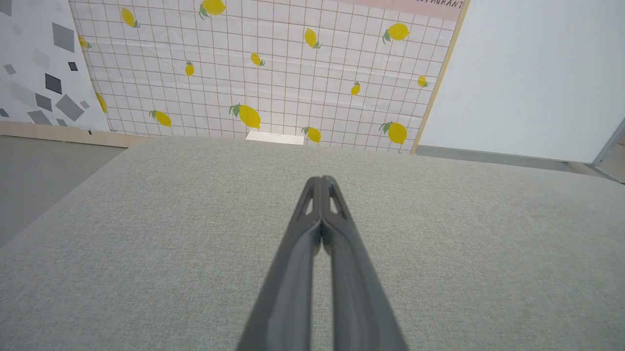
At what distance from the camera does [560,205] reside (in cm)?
35.7

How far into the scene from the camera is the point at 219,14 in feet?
2.40

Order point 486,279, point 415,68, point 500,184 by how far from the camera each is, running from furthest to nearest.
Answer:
point 415,68 → point 500,184 → point 486,279

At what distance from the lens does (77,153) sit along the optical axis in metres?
0.96

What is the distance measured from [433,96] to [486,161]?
60.7 centimetres

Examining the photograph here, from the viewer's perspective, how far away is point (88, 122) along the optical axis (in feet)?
3.08

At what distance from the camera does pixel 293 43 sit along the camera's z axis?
30.74 inches

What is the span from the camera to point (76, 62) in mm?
800

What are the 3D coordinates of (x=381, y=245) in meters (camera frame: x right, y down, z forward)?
(0.076, 0.085, 0.256)

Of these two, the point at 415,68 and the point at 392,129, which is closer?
the point at 415,68

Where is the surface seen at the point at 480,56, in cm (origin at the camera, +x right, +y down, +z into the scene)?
(67.9, -44.4, 93.8)

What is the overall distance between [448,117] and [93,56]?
1420 millimetres

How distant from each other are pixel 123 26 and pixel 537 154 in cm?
186.7

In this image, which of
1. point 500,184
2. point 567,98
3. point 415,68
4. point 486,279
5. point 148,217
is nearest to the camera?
point 486,279

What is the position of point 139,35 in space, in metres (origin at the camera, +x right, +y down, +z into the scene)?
(-0.565, -0.433, 0.761)

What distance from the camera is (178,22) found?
2.438ft

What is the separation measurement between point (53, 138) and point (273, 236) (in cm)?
131.8

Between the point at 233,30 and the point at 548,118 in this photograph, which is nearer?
the point at 233,30

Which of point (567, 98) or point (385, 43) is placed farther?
point (567, 98)

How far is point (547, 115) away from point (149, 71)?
1.70m

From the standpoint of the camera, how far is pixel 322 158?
0.41 m

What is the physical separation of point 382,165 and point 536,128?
1.21 meters

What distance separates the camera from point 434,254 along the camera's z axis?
252 mm
